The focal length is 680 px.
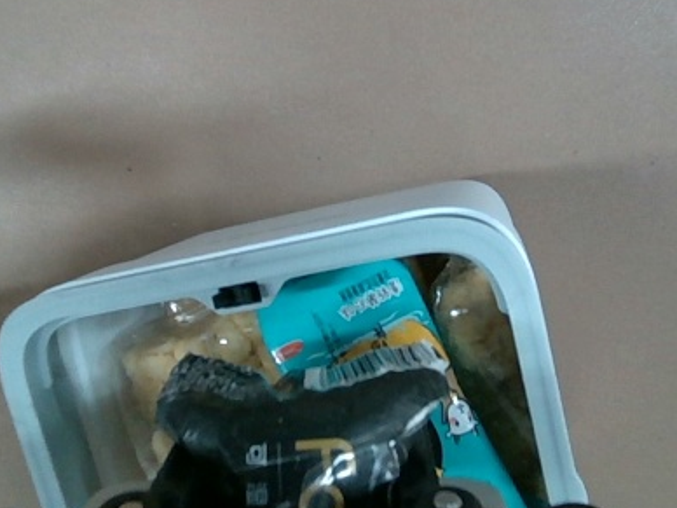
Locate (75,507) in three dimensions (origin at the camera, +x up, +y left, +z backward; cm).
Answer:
(-7.4, 7.7, -20.5)

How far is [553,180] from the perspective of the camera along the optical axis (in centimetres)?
26.8

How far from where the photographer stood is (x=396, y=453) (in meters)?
0.13

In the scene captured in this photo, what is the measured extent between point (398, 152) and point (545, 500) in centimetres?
14.6

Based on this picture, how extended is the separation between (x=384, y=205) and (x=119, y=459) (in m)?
0.12

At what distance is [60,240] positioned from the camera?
0.32 metres

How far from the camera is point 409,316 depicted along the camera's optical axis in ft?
0.64

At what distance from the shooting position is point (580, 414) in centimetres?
28.7

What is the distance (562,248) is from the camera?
273 millimetres

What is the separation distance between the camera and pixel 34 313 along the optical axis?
0.617 ft

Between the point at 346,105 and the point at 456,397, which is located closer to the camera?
the point at 456,397

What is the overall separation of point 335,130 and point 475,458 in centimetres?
15.0

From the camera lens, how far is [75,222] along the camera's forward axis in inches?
12.62

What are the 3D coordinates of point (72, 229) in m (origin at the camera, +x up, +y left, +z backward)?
(0.012, 0.126, -0.322)

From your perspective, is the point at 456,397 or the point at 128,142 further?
the point at 128,142

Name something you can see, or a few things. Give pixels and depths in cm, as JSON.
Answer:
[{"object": "crumpled black wrapper", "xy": [294, 449], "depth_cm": 12.5}]

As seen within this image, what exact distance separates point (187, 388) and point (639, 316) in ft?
0.66

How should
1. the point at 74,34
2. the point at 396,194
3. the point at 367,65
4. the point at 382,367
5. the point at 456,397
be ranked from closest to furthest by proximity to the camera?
1. the point at 382,367
2. the point at 456,397
3. the point at 396,194
4. the point at 367,65
5. the point at 74,34
